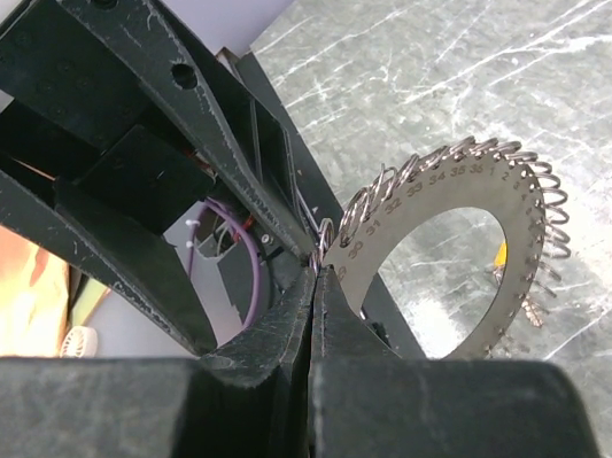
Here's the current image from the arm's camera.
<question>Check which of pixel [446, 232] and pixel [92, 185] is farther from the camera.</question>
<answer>pixel [446, 232]</answer>
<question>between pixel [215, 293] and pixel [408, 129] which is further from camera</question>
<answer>pixel [215, 293]</answer>
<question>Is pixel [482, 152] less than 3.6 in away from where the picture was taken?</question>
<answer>no</answer>
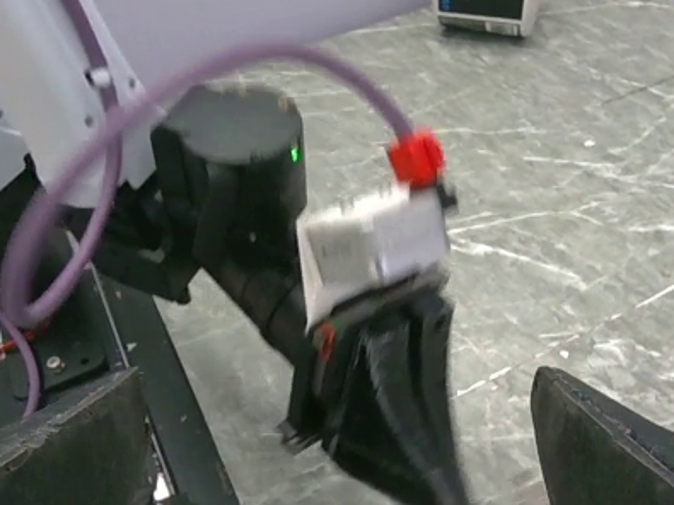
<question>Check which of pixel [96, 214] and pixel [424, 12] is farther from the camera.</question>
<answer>pixel [424, 12]</answer>
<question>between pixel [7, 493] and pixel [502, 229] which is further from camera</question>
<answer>pixel [502, 229]</answer>
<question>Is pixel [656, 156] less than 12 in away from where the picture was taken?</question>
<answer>no</answer>
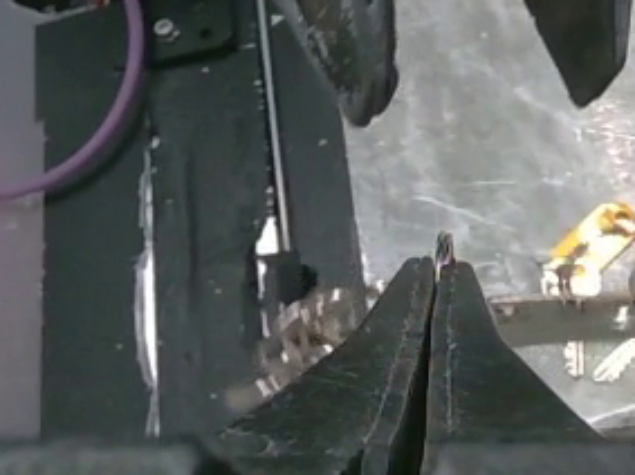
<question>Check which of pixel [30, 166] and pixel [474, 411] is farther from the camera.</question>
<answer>pixel [30, 166]</answer>
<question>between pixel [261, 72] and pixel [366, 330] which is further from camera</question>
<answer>pixel [261, 72]</answer>
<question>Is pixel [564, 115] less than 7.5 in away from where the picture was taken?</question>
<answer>no</answer>
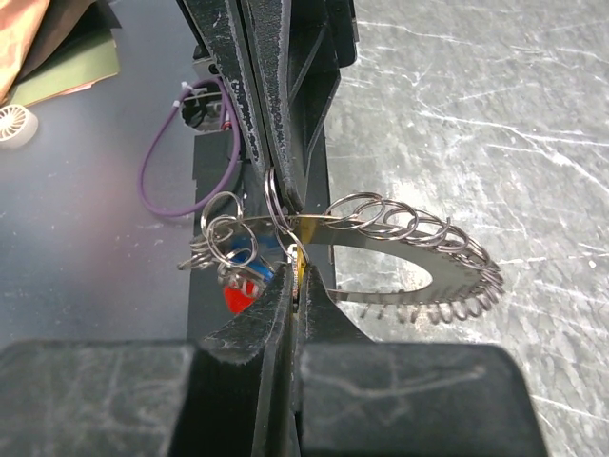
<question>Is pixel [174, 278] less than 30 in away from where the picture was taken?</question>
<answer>yes</answer>
